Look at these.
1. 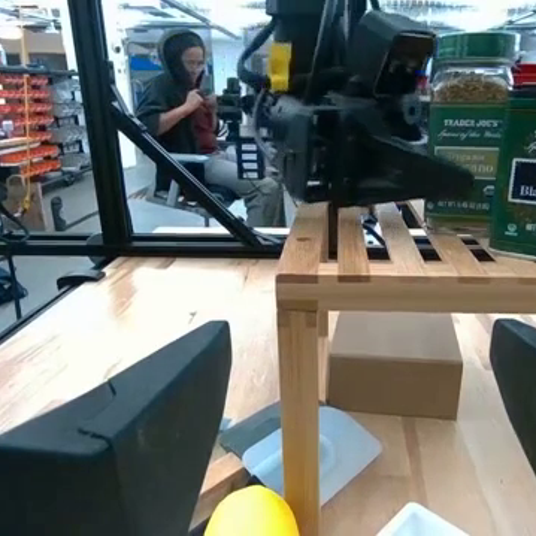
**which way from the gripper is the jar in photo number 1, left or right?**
right

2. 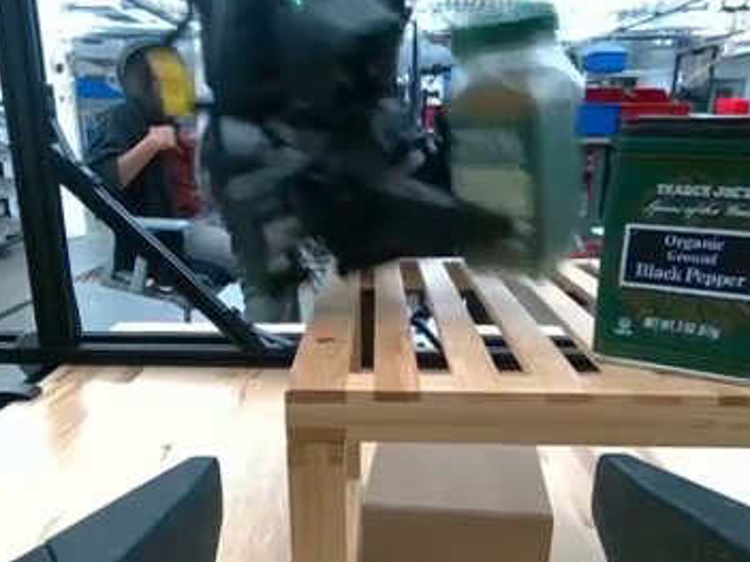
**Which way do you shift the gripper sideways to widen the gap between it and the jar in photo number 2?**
left

